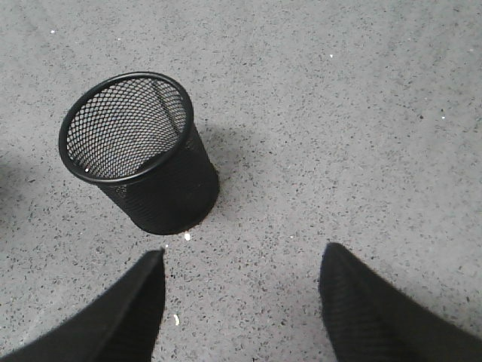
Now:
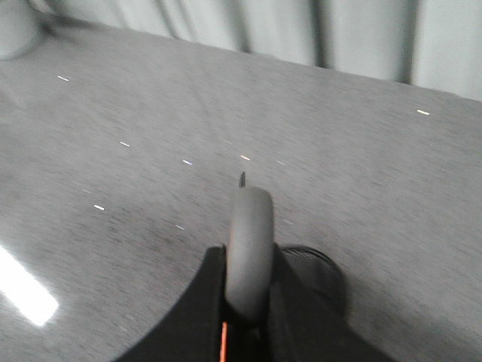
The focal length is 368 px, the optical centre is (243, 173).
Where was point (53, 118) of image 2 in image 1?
out of view
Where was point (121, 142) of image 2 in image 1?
out of view
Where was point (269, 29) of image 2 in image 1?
out of view
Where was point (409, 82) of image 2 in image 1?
out of view
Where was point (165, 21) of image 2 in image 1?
out of view
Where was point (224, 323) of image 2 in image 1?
on the gripper
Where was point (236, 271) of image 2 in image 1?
moved
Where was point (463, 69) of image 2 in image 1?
out of view
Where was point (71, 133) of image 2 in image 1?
out of view
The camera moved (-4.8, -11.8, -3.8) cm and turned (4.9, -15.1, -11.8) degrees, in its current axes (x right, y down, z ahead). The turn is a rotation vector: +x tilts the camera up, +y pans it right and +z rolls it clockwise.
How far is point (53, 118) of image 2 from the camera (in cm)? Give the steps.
Match in image 1: out of view, so can't triangulate
Depth ≈ 70.9 cm
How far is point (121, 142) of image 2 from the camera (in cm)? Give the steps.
Match in image 1: out of view, so can't triangulate
Depth ≈ 61.3 cm
